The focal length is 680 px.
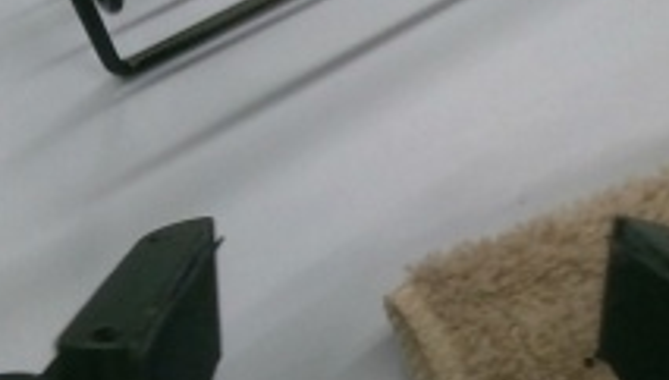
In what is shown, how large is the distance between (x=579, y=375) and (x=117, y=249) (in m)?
0.098

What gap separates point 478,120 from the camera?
0.163 m

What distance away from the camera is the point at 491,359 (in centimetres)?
13.1

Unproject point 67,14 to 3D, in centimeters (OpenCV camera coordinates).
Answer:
(-6.7, -4.4, 17.3)

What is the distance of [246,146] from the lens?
0.516 feet

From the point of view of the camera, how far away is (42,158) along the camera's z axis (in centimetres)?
15.3

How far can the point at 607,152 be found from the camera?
161 mm

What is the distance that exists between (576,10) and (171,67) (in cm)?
10.5

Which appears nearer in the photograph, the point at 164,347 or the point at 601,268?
the point at 164,347

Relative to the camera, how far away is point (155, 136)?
0.157m

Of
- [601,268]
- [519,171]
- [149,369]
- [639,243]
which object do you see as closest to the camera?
[149,369]

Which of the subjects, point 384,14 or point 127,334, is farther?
point 384,14

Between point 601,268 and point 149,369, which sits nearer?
point 149,369

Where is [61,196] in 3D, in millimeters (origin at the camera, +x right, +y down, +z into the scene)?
(-60, 2, 149)

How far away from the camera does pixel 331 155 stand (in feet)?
0.515

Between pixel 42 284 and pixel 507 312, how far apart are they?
0.313ft

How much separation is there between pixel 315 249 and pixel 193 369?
0.062m

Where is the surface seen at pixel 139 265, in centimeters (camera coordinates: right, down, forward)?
(-2.5, 1.0, 8.7)

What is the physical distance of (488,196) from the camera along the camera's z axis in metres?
0.154

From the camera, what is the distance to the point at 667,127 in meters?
0.164

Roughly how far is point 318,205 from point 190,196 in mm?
28

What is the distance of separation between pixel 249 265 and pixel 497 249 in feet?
0.171

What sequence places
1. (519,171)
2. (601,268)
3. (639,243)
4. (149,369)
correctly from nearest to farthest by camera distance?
(149,369)
(639,243)
(601,268)
(519,171)
